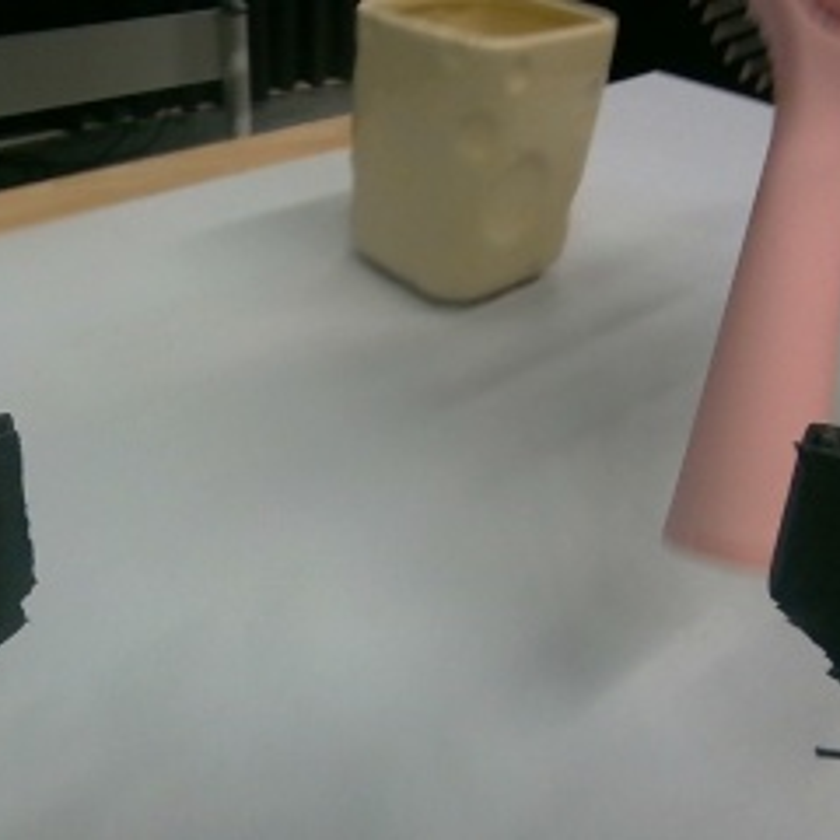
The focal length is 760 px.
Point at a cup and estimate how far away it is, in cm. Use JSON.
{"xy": [481, 71], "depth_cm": 27.0}
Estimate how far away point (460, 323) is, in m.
0.329
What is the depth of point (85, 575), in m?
0.221
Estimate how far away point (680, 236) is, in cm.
39.8
